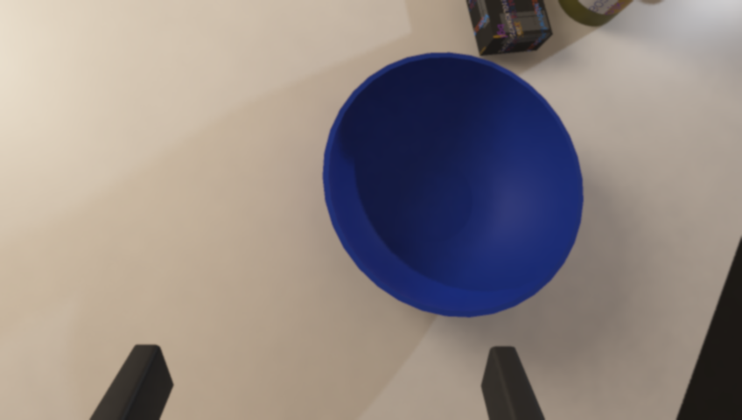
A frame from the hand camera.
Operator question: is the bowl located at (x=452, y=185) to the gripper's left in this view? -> No.
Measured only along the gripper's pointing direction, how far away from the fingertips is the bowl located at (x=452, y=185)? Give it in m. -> 0.163 m.
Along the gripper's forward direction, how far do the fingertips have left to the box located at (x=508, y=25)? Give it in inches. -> 9.0 in.
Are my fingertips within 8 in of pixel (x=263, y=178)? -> Yes.
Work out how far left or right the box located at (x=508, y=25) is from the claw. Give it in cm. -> Right: 10.6 cm.
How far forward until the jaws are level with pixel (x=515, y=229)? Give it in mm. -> 135 mm.
